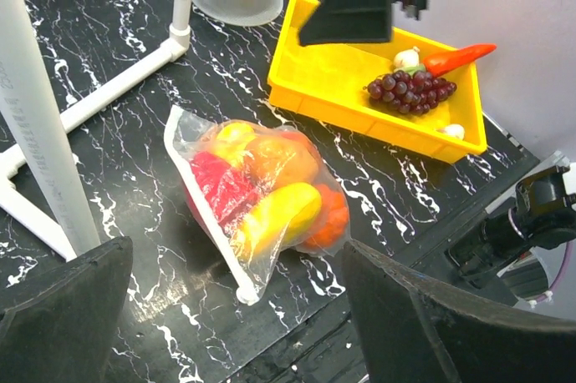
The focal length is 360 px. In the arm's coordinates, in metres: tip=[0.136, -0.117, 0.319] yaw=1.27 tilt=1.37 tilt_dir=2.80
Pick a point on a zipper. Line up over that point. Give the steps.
Zipper: pixel (208, 213)
Where the gripper would land: (183, 342)
Offset right in the image ≈ 0.008 m
Offset up in the image ≈ 0.102 m
Image right, in the arm's axes = (cos(yaw), sin(yaw)) = (cos(1.27), sin(1.27)) = (0.296, 0.955)
Image up, in the arm's axes = (-sin(yaw), cos(yaw)) = (-0.955, 0.296)
Move = offset right · image right + offset up · image up = 0.008 · (0.296, 0.955) + 0.102 · (-0.955, 0.296) = (-0.095, 0.038) m
Goal = tip + move = (0.136, -0.117) + (-0.095, 0.038) = (0.041, -0.079) m
Length of the move = √((-0.095)² + 0.038²) = 0.102 m
Lined up before moving (within 0.02 m)? 0.102 ≥ 0.02, so no
